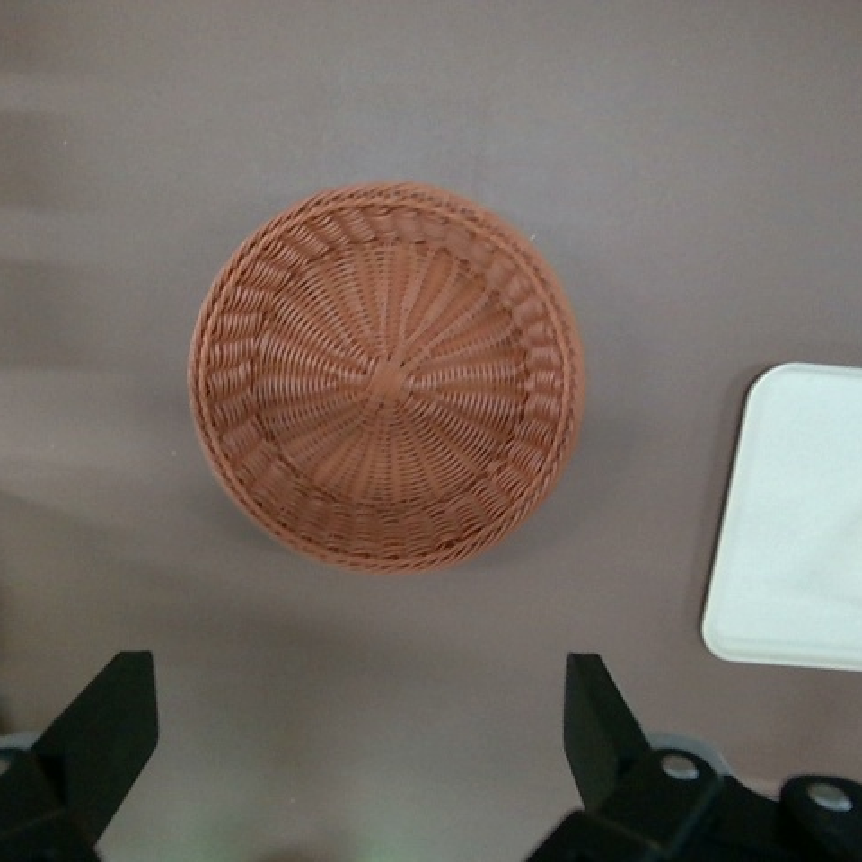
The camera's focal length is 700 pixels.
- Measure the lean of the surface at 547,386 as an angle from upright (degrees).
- 27 degrees.
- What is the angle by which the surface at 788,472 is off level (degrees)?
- 0 degrees.
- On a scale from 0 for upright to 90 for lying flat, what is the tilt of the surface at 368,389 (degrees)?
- 89 degrees.
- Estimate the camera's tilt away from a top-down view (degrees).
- 13 degrees.
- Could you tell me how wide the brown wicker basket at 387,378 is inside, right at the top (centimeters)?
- 27 cm.
